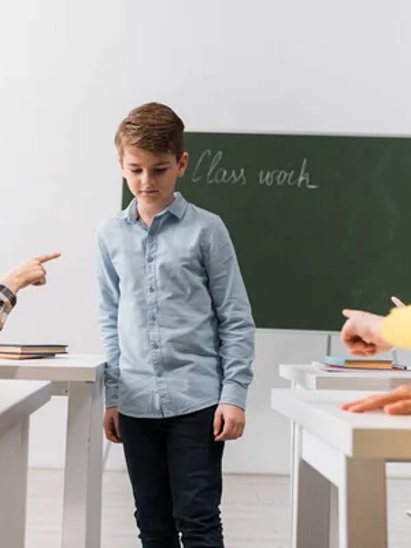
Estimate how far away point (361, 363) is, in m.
2.303
